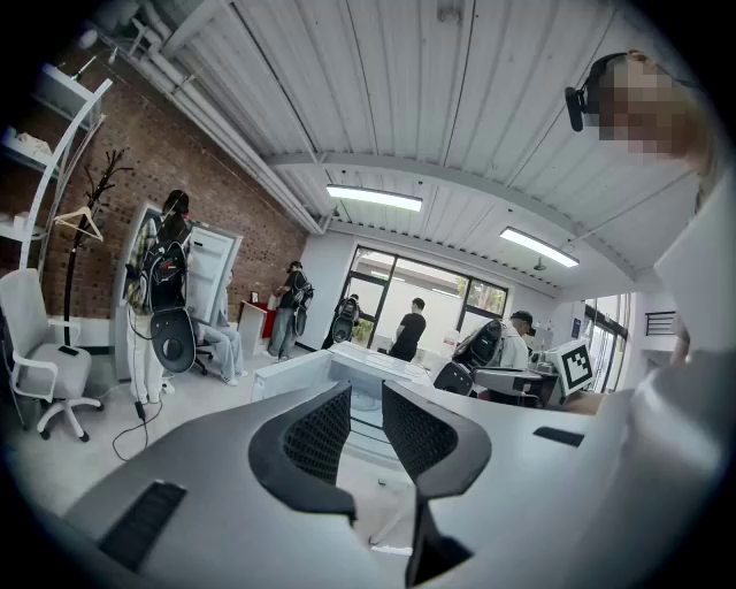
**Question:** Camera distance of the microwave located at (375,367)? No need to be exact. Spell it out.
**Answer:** Sixty-four centimetres

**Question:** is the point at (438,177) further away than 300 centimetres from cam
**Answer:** No

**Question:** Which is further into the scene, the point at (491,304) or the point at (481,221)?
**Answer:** The point at (491,304)

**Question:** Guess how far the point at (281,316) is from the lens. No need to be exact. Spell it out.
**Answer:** Two hundred fifty-six centimetres

